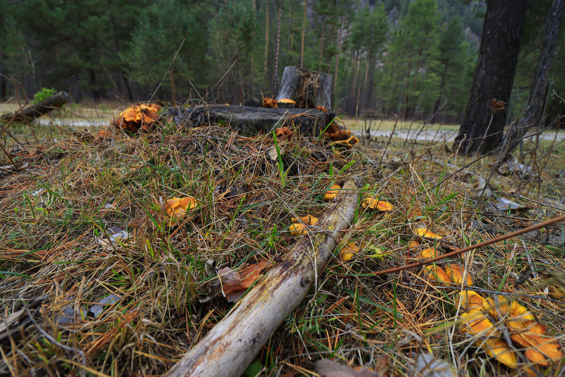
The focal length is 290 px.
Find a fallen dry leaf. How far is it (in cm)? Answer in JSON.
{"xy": [235, 281], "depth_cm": 31.9}
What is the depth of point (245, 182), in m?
0.467
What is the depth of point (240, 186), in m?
0.466
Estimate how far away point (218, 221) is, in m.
0.402
